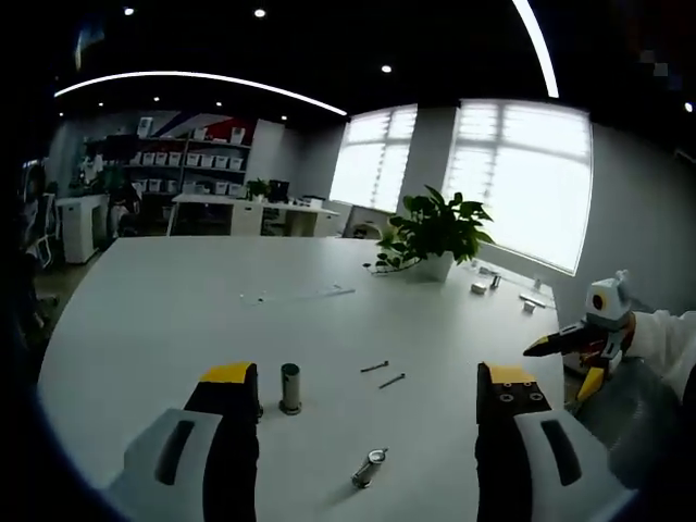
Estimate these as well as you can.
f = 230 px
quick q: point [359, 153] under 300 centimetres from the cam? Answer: No.
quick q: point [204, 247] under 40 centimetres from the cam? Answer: No.
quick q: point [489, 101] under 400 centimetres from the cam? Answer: Yes.
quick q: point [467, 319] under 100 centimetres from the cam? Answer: Yes.
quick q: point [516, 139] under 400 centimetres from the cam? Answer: Yes.
